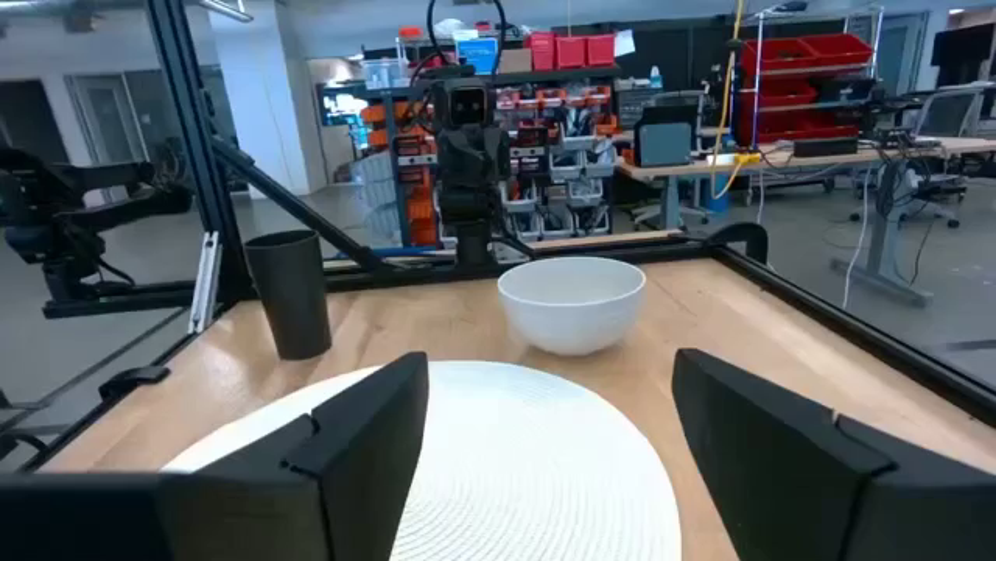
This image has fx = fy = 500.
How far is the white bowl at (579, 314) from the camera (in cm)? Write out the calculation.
Physical size: about 12.5 cm
Opposite edges: (505, 306), (638, 306)
Size in pixels = 638 - 505 = 133 px
Distance from the camera = focal length * physical size / size in pixels = 500 * 12.5 / 133 = 47.0 cm
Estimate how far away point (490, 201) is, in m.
0.723
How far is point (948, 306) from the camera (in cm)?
239.9
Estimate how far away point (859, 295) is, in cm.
258.3
